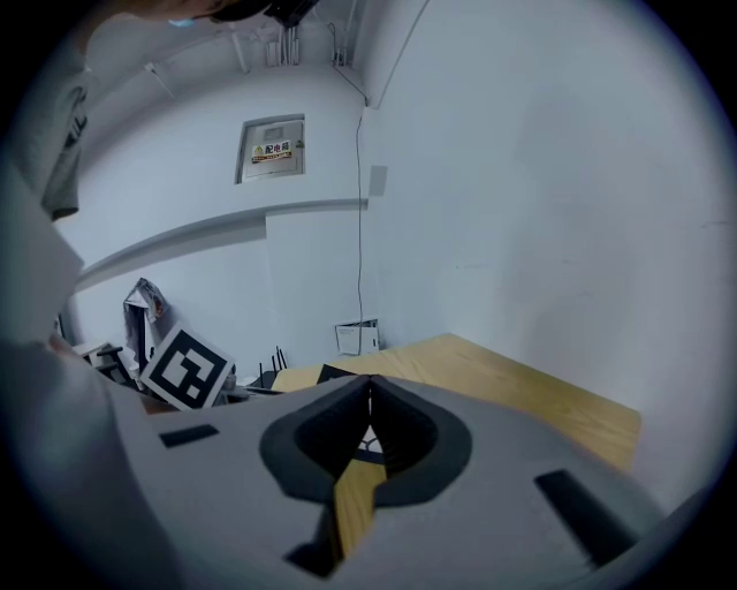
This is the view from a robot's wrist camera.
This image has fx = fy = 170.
Q1. Along the viewing direction, how far away is pixel (403,316) in cm?
A1. 98.9

Q2. How far away does pixel (478,315) sit from the point where this was shot in cm?
A2. 47.0

Q3. Find the depth of pixel (297,322). Report lengths in cm.
A3. 103.3

Q4. For this image, determine the depth of pixel (306,140). Report lengths in cm.
A4. 90.2

Q5. What is the true 3D distance from pixel (297,322) to pixel (326,292) in cm?
A5. 26.3

Q6. What depth would a depth sensor at the camera report for pixel (296,264) in cm?
A6. 100.8

Q7. What distance is there between pixel (296,264) and pixel (478,315) in cm?
A7. 97.2

Q8. How far from the camera would you say pixel (356,161) is in cm?
A8. 97.8

